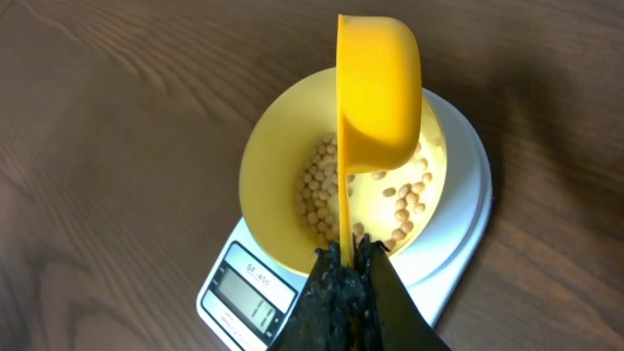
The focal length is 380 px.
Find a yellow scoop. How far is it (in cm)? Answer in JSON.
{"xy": [380, 90], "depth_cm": 12.4}
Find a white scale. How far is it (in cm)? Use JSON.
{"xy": [248, 294], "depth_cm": 26.4}
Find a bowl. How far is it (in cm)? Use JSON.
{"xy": [299, 120], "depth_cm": 24.6}
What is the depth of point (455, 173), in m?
0.220
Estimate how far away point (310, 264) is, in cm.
20.2
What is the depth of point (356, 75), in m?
0.124
